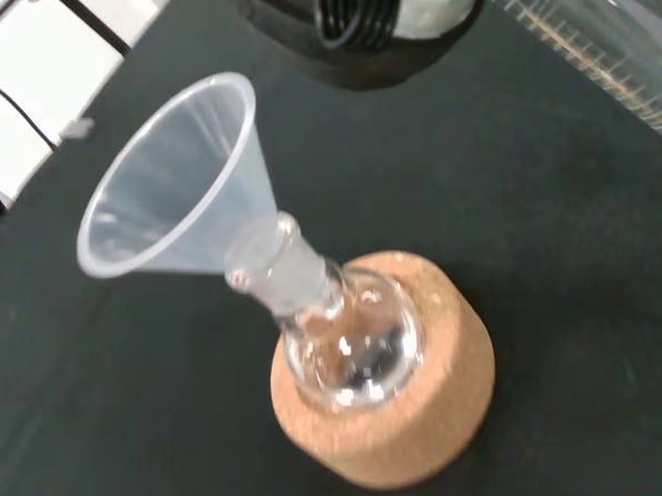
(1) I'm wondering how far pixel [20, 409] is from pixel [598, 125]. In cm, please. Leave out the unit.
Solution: 35.0
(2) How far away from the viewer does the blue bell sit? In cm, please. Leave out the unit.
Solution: can't see any blue bell
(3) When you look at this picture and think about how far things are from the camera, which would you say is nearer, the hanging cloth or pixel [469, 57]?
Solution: not visible
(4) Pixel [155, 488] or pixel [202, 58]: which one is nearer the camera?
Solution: pixel [155, 488]
